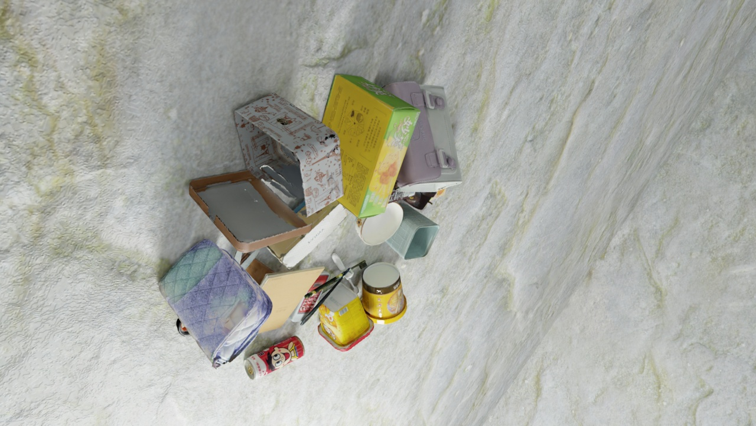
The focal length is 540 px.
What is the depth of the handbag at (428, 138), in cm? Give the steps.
Edges: (414, 81), (427, 192)
Actual span ≈ 21.3 cm
Span in the image = √((427 - 414)² + (192 - 81)²) = 112 px
Depth = focal length × actual span / span in the image = 540 × 21.3 / 112 = 102.7 cm
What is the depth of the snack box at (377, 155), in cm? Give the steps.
Edges: (380, 87), (340, 203)
Actual span ≈ 21.9 cm
Span in the image = √((380 - 340)² + (203 - 87)²) = 123 px
Depth = focal length × actual span / span in the image = 540 × 21.9 / 123 = 96.1 cm
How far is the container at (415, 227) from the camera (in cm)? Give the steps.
Edges: (420, 212), (401, 257)
Actual span ≈ 11.3 cm
Span in the image = √((420 - 401)² + (257 - 212)²) = 49 px
Depth = focal length × actual span / span in the image = 540 × 11.3 / 49 = 124.5 cm
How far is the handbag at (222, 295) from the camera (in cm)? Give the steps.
Edges: (175, 262), (251, 341)
Actual span ≈ 18.4 cm
Span in the image = √((251 - 175)² + (341 - 262)²) = 110 px
Depth = focal length × actual span / span in the image = 540 × 18.4 / 110 = 90.3 cm
